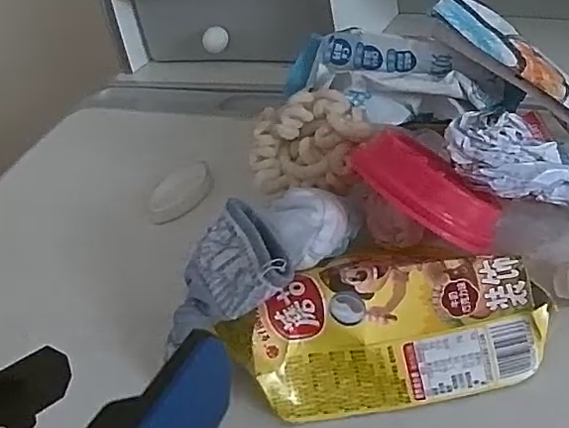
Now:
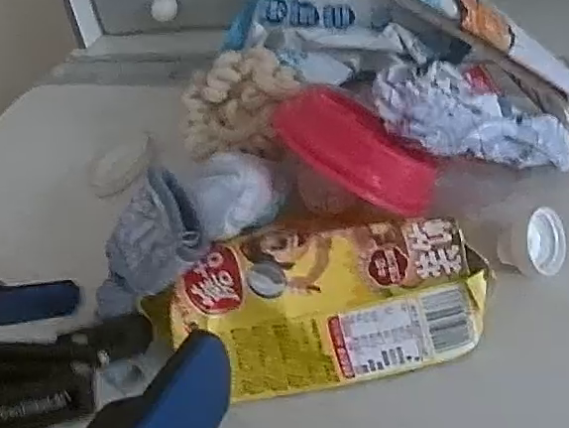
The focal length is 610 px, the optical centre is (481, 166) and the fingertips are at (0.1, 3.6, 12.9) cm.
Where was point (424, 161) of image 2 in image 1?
[490, 202]
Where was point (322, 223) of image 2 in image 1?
[396, 257]
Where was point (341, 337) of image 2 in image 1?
[415, 362]
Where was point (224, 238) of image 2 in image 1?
[304, 268]
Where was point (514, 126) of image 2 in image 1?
out of view
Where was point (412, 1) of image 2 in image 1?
[474, 50]
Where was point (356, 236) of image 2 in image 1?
[431, 271]
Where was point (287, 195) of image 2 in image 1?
[358, 229]
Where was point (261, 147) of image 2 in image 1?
[331, 183]
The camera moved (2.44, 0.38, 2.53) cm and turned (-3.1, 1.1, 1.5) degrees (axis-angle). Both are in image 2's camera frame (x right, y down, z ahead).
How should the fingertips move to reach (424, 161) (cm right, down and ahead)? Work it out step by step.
In image 1: (490, 202)
Lens distortion: small
Without the rotation = (490, 202) rotated by (3.1, -1.1, -1.5) degrees = (479, 169)
Shift in x = 479 − 424 = 55 px
Pixels from centre = 479 − 481 = -2 px
Depth = (focal length × move right − pixels from centre × move ahead) ÷ shift = (610 × 2.44 − (-2) × 2.53) ÷ 55 = (1488.4 − (-5.06)) ÷ 55 = 1493.46 ÷ 55 = 27.2 cm
Right of the camera = (x − centre x) × depth ÷ focal length = (424 − 481) × 27.2 ÷ 610 = -2.5 cm
Down from the camera = (y − centre y) × depth ÷ focal length = (161 − 166) × 27.2 ÷ 610 = -0.2 cm
Offset = (right, down, depth) − fingertips = (-2.5, -0.2, 27.2) − (0.1, 3.6, 12.9) = (-2.6, -3.8, 14.3) cm
Would the fingertips close on that exact spot? no
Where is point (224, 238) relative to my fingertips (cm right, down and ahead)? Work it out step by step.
In image 1: (304, 268)
Lens distortion: too large to triangulate
Depth ≈ 24.4 cm
Right of the camera ≈ -11.0 cm
Down from the camera ≈ 3.1 cm
Offset = (right, down, depth) − fingertips = (-11.0, 3.1, 24.4) − (0.1, 3.6, 12.9) = (-11.1, -0.5, 11.5) cm
Would the fingertips close on that exact spot? no
